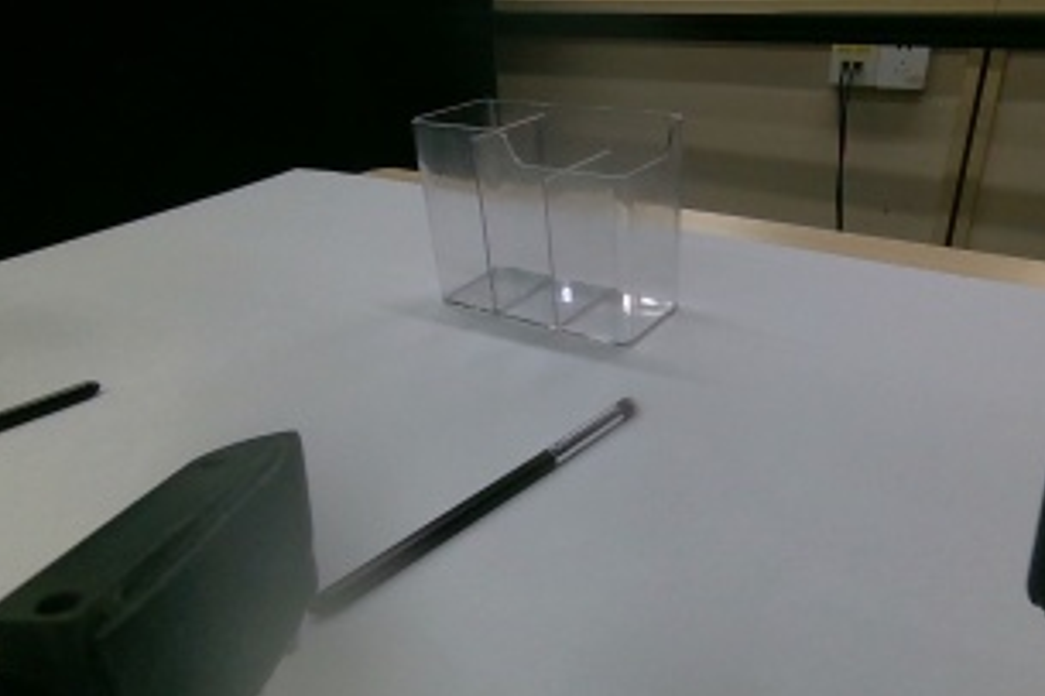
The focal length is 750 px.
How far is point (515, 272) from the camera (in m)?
0.381
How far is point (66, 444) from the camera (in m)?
0.317
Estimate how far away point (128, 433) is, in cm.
32.2
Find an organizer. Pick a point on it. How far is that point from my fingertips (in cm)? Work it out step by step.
Where the fingertips would meet: at (660, 450), depth ~ 11.2 cm
Organizer: at (549, 176), depth ~ 34.0 cm
Forward = object depth - fingertip depth = 34.0 - 11.2 = 22.8 cm
Right of the fingertips ~ -3.3 cm
Down from the fingertips ~ -11.1 cm
Straight-line distance = sqrt(forward**2 + right**2 + down**2) = sqrt(22.8**2 + (-3.3)**2 + (-11.1)**2) = 25.6 cm
